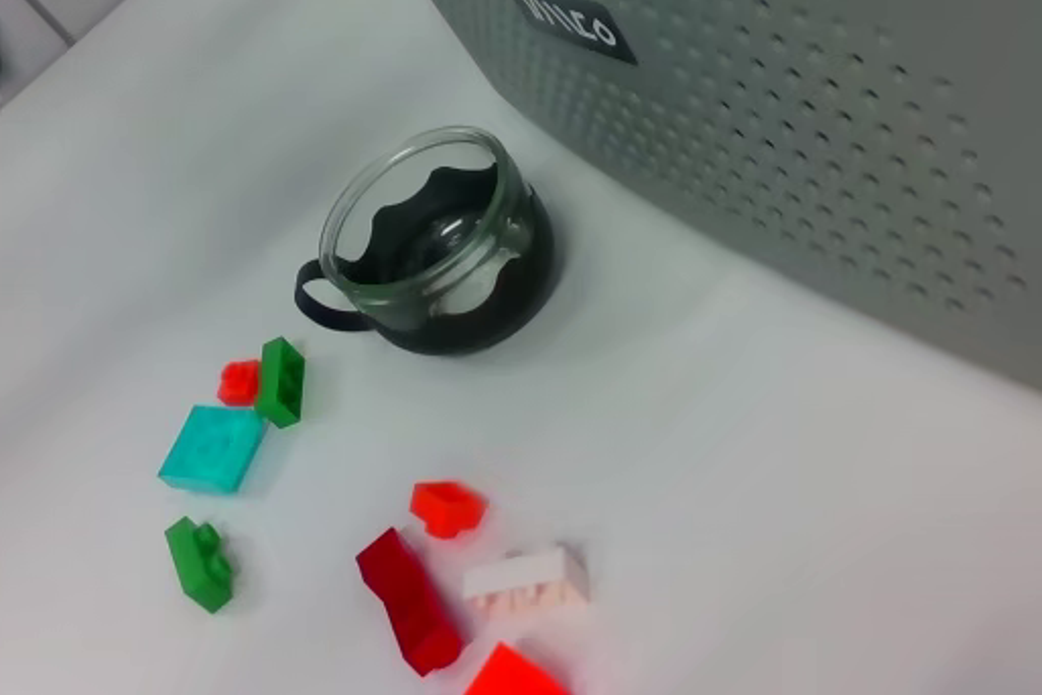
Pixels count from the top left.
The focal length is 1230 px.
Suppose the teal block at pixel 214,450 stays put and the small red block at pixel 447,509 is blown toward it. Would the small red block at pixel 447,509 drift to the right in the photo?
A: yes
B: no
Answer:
B
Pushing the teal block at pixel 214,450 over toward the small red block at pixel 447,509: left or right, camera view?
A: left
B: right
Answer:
B
